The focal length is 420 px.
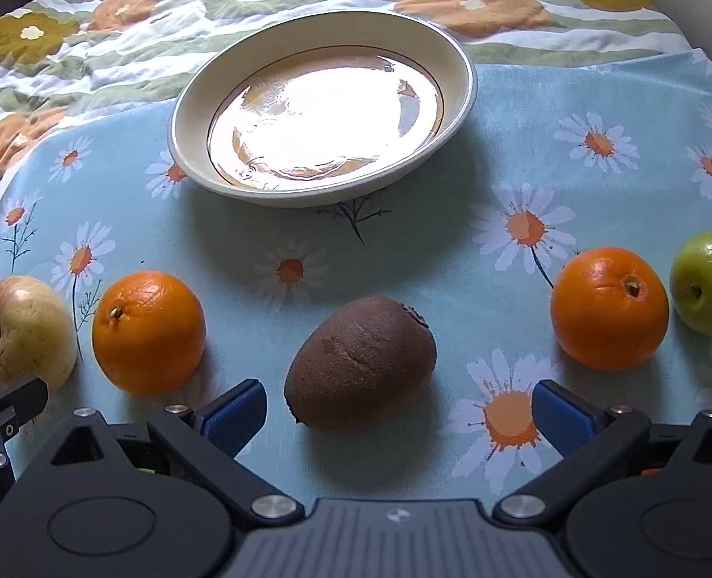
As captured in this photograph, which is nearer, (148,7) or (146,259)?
(146,259)

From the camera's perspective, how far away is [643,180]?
0.721ft

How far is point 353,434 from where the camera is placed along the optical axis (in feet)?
0.590

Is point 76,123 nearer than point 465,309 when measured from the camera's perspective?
No

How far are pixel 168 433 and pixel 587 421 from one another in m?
0.097

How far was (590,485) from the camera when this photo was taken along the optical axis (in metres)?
0.060

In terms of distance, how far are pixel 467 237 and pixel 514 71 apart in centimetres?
16.6

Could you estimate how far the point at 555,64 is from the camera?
21.04 inches

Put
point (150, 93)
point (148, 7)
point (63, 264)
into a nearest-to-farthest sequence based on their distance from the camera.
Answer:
point (63, 264)
point (150, 93)
point (148, 7)

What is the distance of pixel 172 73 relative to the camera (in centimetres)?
66.4

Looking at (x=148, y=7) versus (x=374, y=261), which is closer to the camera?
(x=374, y=261)

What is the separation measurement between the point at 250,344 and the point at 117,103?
71.9 cm

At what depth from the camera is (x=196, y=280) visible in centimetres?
22.7

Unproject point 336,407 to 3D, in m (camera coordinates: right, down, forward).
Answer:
(-0.008, 0.045, 0.159)

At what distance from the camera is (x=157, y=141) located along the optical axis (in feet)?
0.952

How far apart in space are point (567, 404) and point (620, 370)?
0.081 metres

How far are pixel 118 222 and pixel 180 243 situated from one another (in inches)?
2.51

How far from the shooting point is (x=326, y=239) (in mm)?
227

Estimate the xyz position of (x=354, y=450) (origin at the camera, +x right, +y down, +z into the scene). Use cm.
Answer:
(-0.1, 7.1, 17.7)

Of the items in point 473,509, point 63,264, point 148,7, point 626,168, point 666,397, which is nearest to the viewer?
point 473,509

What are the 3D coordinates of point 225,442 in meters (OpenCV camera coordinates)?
(-0.035, 0.040, 0.102)

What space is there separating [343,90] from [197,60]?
57.2 cm

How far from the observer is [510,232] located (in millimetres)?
215
